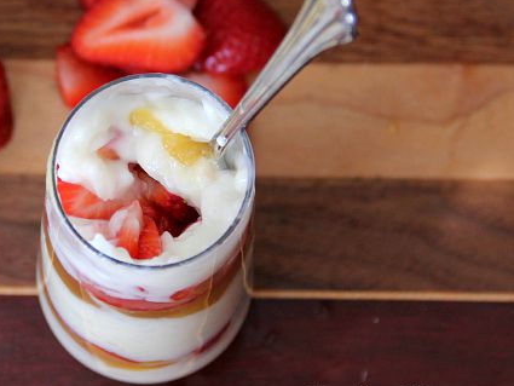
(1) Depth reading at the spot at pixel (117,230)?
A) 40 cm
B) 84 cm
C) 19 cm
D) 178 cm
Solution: A)
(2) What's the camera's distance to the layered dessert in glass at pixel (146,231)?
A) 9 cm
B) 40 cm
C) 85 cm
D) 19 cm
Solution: B)
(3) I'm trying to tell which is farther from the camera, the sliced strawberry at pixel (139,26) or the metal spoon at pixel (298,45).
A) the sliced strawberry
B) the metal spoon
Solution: A)
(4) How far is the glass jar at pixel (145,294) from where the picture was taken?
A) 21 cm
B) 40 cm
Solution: B)
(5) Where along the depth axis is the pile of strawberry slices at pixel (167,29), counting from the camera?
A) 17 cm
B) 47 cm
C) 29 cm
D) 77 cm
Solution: B)
